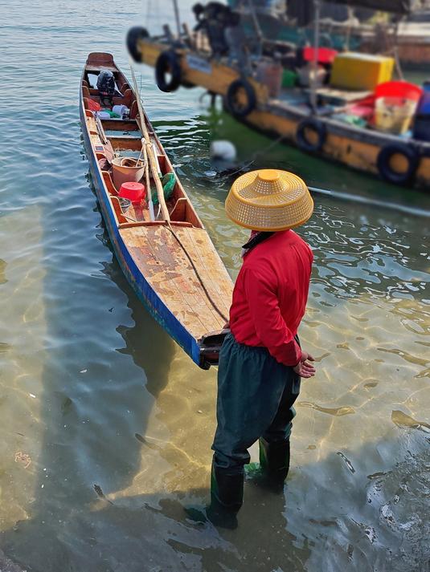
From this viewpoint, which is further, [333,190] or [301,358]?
[301,358]

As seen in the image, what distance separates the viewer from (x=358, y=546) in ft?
11.0

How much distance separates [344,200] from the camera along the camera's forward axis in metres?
1.50

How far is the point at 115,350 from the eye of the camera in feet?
16.6

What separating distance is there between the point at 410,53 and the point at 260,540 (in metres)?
3.19

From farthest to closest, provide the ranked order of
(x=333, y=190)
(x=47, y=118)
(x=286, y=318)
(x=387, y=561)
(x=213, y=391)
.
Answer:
(x=47, y=118)
(x=213, y=391)
(x=387, y=561)
(x=286, y=318)
(x=333, y=190)

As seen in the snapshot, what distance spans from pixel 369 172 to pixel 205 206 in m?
6.66

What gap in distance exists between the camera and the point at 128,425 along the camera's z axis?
4.25 m

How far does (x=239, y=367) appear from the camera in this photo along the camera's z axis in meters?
2.76

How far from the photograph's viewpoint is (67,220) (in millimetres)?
7570

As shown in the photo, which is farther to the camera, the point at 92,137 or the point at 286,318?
the point at 92,137

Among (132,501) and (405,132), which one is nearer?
(405,132)

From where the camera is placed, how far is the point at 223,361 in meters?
2.87

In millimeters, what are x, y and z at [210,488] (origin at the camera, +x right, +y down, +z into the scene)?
(-29, 1449, 3531)

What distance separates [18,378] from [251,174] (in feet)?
10.6

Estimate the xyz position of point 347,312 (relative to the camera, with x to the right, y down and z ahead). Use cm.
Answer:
(148, 30, 554)

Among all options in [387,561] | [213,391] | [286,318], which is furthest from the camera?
[213,391]

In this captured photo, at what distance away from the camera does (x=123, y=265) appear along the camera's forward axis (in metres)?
5.54

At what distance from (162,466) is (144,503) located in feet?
1.11

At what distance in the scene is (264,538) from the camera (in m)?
3.41

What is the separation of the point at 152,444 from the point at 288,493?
116cm

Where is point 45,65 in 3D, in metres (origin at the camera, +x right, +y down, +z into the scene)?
(-5.85, -7.63, 17.11)

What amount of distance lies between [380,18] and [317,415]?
366cm
